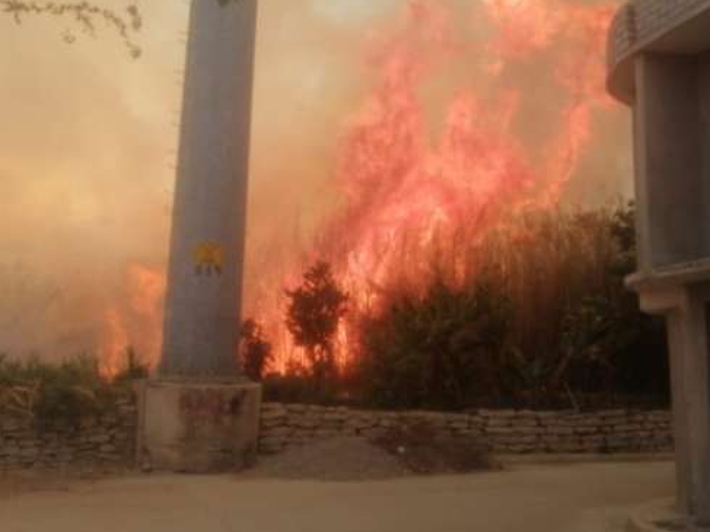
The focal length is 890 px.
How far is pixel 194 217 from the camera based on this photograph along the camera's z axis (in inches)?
686

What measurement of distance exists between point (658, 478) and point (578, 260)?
8.57m

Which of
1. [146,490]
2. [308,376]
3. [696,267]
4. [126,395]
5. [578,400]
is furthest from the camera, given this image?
[308,376]

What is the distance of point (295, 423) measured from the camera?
1754cm

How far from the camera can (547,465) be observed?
17.9 meters

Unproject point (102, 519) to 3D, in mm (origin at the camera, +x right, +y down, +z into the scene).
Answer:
(-3008, 3032, 10905)

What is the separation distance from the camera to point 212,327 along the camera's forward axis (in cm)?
1733

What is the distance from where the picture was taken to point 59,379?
650 inches

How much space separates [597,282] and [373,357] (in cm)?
604

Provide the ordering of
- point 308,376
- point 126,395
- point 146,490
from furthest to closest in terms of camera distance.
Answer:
1. point 308,376
2. point 126,395
3. point 146,490

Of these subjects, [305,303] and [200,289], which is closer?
[200,289]

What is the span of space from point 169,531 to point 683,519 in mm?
5806

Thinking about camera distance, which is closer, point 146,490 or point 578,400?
point 146,490

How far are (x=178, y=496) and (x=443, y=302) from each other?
27.8 ft

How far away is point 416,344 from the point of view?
64.2 feet

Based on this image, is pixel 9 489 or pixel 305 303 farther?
pixel 305 303

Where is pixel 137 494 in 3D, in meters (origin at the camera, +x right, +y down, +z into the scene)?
(-3.15, 3.33, 13.23)

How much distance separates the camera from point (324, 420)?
17.8m

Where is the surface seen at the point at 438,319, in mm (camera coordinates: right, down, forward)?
(1812, 1175, 19420)

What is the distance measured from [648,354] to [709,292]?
11172 millimetres

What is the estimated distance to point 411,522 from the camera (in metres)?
10.8

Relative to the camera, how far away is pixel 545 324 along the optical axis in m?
22.2

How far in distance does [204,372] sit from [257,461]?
1943 millimetres
